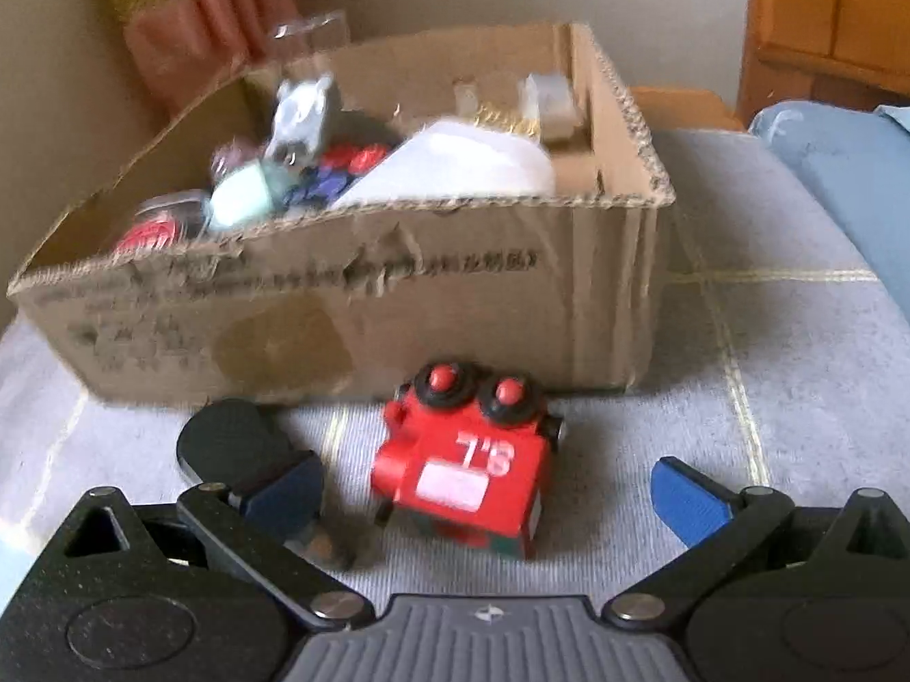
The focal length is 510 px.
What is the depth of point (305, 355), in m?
0.161
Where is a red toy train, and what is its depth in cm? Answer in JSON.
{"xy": [463, 458], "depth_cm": 13.3}
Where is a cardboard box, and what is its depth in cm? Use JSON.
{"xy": [337, 301], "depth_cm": 14.2}
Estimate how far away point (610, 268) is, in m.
0.131
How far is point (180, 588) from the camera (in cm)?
5.3
